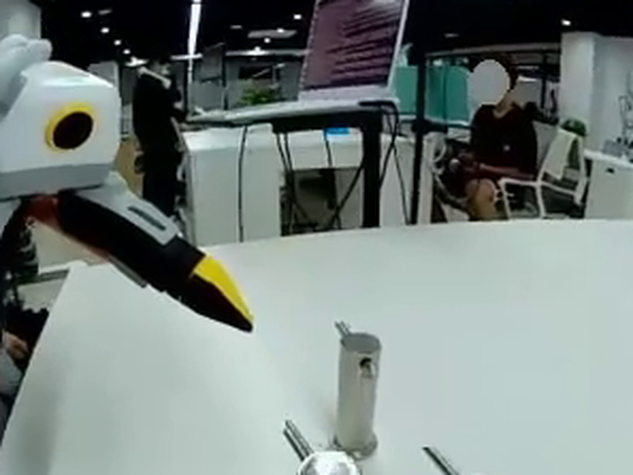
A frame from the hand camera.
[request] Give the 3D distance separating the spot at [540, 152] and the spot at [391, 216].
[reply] 3.0 ft
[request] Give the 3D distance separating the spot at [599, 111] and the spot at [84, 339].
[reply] 20.6 ft
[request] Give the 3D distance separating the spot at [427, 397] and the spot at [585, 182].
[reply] 11.4 ft
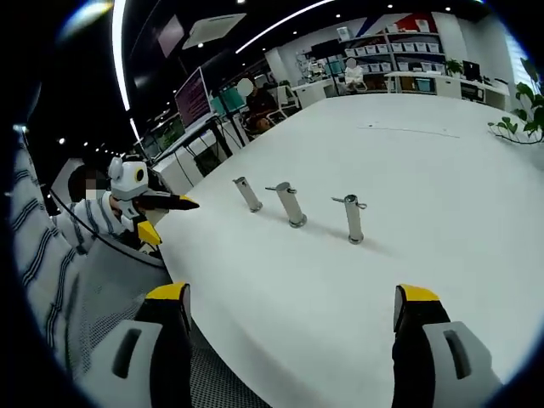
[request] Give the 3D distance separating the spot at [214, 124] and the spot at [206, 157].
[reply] 4.7 ft
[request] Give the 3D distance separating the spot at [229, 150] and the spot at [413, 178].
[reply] 3.0 ft
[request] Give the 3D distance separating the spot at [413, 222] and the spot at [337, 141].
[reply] 1.0 ft
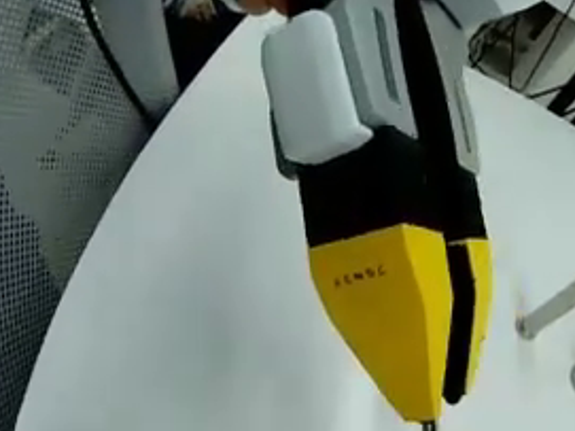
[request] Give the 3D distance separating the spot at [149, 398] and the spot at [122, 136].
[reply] 0.5 ft
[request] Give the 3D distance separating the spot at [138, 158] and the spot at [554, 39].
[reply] 6.8 ft
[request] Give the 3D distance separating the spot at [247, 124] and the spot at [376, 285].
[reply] 0.8 ft
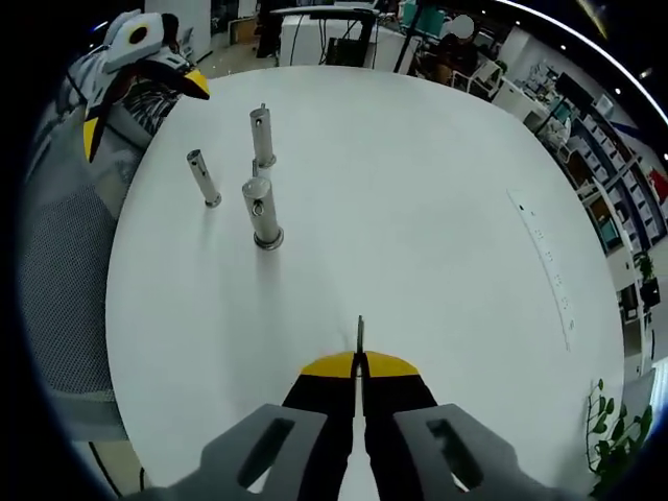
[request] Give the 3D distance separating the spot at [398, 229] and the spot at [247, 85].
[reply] 1.3 ft
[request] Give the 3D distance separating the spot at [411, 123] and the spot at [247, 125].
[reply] 0.8 ft
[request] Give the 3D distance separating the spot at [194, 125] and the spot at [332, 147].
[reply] 0.8 ft
